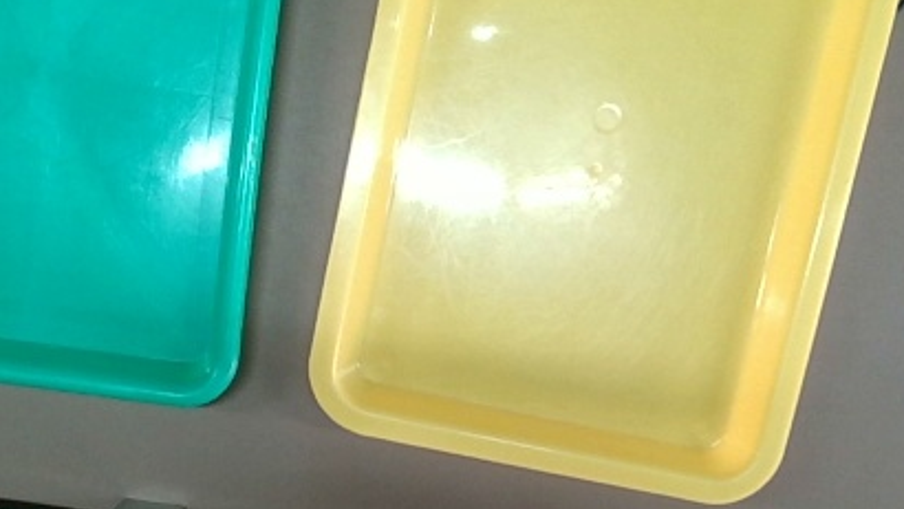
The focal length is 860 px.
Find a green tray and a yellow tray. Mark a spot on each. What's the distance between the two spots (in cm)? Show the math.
Green tray: at (27, 1), depth ≈ 45.6 cm
Yellow tray: at (629, 34), depth ≈ 46.8 cm
Offset in the image plane ≈ 32.7 cm
Depth offset = 46.8 − 45.6 = 1.2 cm
Distance = √(offset in the image plane² + depth offset²) = √(32.7² + 1.2²) = 32.7 cm
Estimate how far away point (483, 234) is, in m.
0.477
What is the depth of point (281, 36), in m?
0.463
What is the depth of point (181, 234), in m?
0.472
